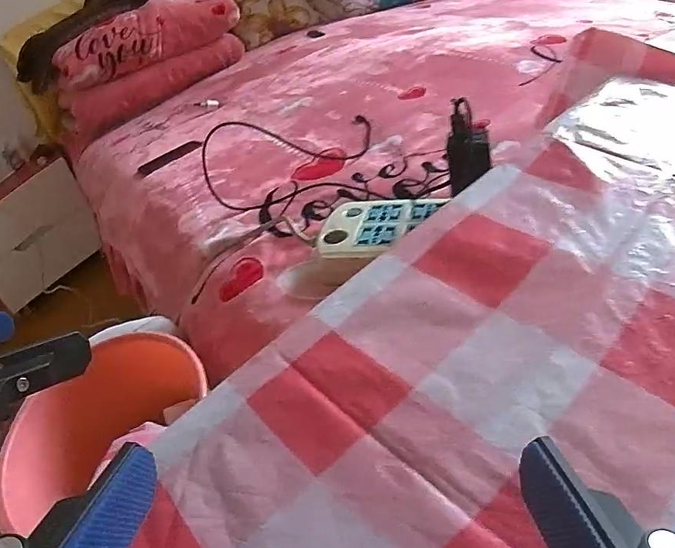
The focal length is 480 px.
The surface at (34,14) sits 147.4 centimeters from the camera.
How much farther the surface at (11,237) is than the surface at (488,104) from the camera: 77.7 centimeters.
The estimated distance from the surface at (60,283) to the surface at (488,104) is 169.3 centimeters.
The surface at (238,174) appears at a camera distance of 70.3 centimeters.
